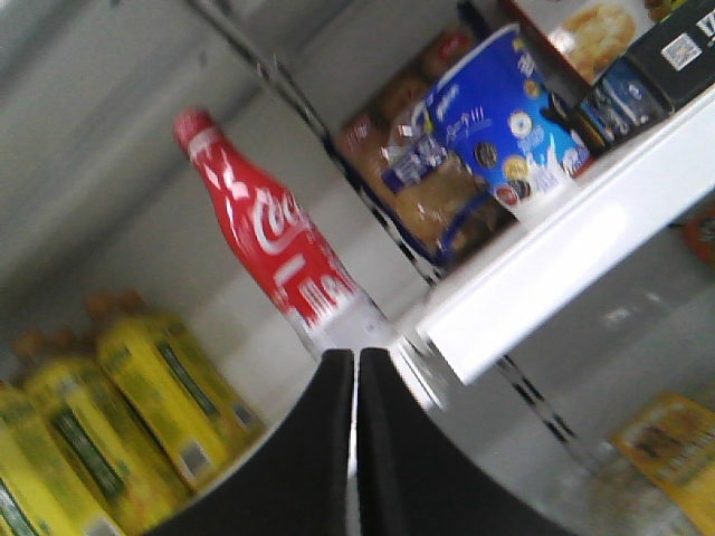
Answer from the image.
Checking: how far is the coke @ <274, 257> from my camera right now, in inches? 13.6 in
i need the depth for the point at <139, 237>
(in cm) 69.3 cm
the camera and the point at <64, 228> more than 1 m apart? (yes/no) No
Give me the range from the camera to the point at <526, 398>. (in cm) 61.1 cm
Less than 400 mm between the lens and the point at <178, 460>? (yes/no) No
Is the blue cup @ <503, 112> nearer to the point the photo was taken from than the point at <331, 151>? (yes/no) Yes
